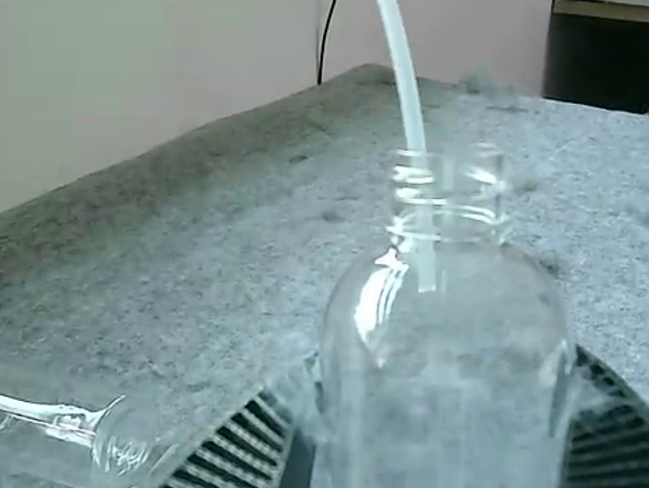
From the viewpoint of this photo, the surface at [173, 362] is 32.4 cm away.
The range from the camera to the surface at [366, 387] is 11.4 cm.
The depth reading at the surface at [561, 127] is 56.3 cm.
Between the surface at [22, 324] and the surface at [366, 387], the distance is 30.5 cm.
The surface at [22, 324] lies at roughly 36.1 cm from the camera.
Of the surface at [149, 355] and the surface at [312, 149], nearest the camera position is the surface at [149, 355].
